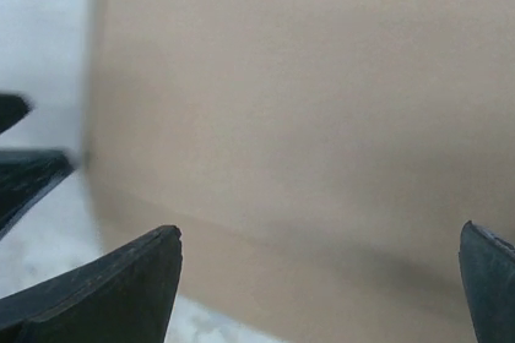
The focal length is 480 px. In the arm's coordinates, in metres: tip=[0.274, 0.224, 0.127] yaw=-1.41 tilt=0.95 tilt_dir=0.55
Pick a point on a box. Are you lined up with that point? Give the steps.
Box: pixel (346, 67)
Going straight down, the gripper lands at: (370, 220)
Error right in the picture: about -0.009 m
Error up in the picture: about 0.058 m
Picture right, in the arm's axes = (cos(yaw), sin(yaw)) = (cos(-1.41), sin(-1.41)) = (0.160, -0.987)
Picture up, in the arm's axes = (-sin(yaw), cos(yaw)) = (0.987, 0.160)
Move = error right * picture right + error up * picture up = -0.009 * (0.160, -0.987) + 0.058 * (0.987, 0.160) = (0.056, 0.018) m
New position = tip + move = (0.274, 0.224) + (0.056, 0.018) = (0.330, 0.242) m
Length of the move = sqrt(0.056^2 + 0.018^2) = 0.059 m
Lined up (within 0.02 m)? 0.059 >= 0.02, so no
